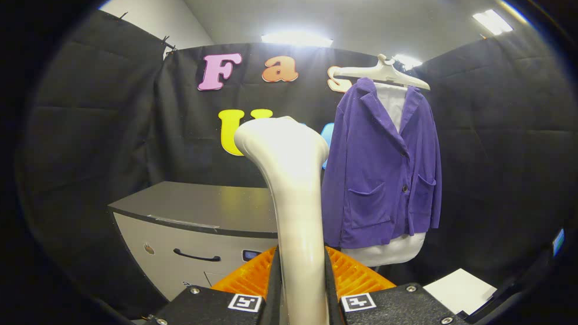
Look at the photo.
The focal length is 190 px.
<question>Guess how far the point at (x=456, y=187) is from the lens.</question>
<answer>771 millimeters.</answer>
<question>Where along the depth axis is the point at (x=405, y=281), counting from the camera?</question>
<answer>933 millimeters.</answer>
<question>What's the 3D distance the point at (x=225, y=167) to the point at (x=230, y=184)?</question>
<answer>123 millimeters.</answer>
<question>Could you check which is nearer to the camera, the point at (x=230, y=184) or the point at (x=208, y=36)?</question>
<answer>The point at (x=230, y=184).</answer>
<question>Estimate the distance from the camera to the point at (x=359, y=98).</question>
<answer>577 millimeters.</answer>
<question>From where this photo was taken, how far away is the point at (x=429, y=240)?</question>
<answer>916 millimeters.</answer>
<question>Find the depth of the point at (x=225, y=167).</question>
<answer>1138 millimeters.</answer>
